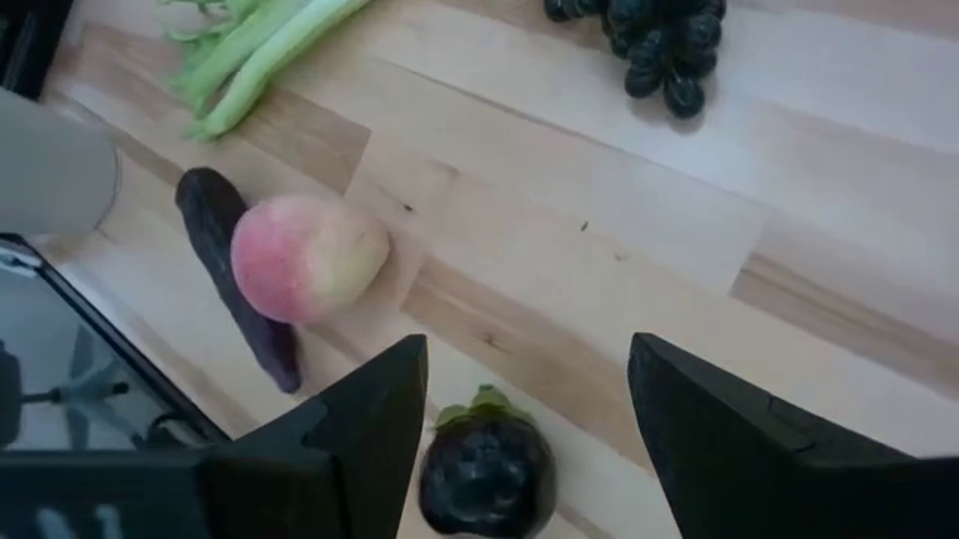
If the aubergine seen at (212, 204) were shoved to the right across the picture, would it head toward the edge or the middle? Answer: the middle
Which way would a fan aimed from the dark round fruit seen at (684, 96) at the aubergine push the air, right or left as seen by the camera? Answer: left
